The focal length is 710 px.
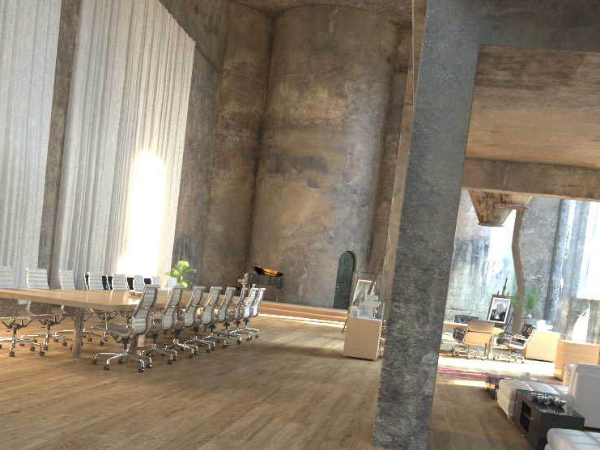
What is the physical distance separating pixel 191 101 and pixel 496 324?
41.7 feet

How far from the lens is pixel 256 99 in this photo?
29.5 metres

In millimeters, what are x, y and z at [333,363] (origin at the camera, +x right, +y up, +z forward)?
(535, -2222, 11254)

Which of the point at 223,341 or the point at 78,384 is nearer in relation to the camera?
the point at 78,384

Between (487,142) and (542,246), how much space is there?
825 cm

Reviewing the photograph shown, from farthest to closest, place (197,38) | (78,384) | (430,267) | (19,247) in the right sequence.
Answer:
1. (197,38)
2. (19,247)
3. (78,384)
4. (430,267)

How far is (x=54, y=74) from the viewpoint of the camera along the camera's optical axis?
1598 cm

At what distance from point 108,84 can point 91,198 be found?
112 inches

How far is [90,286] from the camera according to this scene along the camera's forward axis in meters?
11.0

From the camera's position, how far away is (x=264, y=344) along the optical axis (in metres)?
13.2

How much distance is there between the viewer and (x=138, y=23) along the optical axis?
20.0 m

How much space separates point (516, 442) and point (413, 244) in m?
2.28

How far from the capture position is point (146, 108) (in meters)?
21.0

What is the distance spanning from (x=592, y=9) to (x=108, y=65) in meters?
14.6

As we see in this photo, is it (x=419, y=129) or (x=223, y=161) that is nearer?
(x=419, y=129)

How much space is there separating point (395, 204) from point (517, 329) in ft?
15.9

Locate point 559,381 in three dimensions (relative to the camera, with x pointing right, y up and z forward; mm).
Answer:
(4683, -2812, 12585)

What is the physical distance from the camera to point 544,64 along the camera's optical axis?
609 centimetres

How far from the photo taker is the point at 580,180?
42.7 feet

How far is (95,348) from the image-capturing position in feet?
32.0

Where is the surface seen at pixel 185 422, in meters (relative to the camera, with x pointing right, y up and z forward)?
(-0.95, -1.62, 5.70)

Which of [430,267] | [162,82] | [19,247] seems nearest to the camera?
[430,267]

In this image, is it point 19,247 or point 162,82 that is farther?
point 162,82
